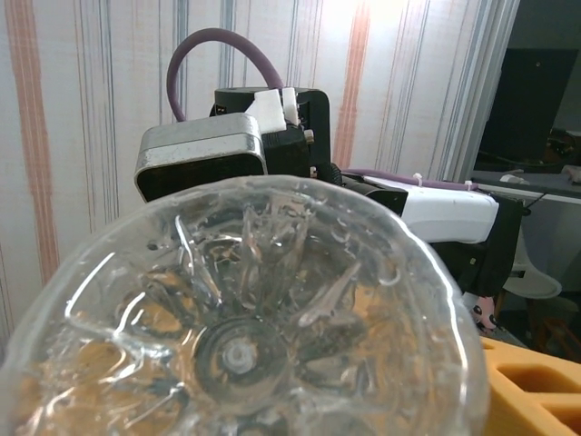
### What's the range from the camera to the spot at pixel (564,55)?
Approx. 71.7 cm

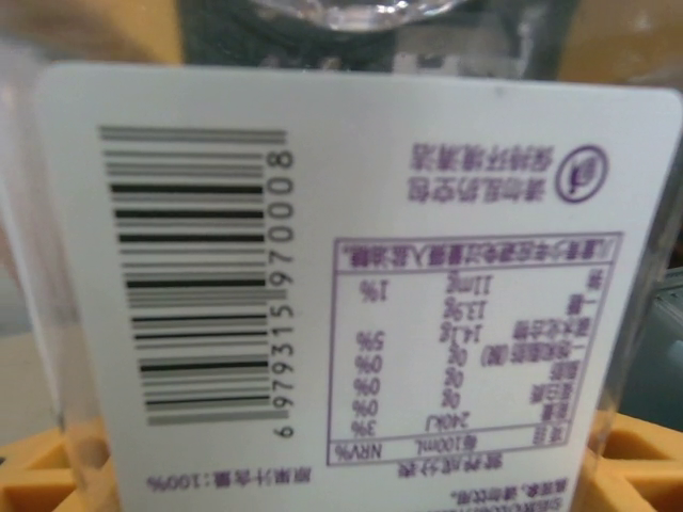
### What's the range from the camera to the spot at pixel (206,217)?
Approx. 3.8 cm

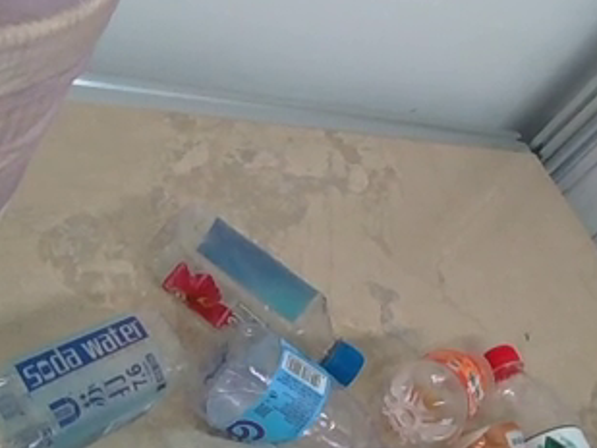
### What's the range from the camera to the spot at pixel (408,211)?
Approx. 74.1 cm

